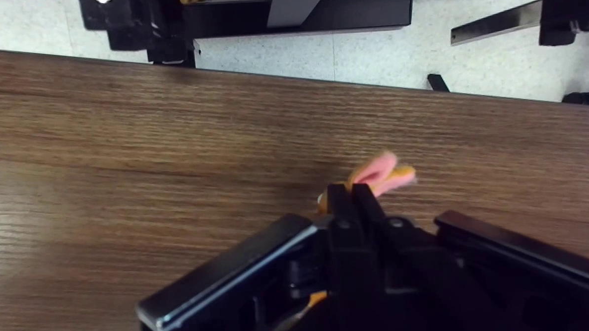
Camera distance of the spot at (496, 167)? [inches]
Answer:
9
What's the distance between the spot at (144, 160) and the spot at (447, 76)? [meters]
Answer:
0.82
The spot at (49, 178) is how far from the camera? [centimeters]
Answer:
21
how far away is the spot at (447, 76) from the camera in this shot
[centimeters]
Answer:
86
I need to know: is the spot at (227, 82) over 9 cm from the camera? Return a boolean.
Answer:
true
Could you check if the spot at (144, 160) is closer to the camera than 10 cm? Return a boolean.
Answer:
false
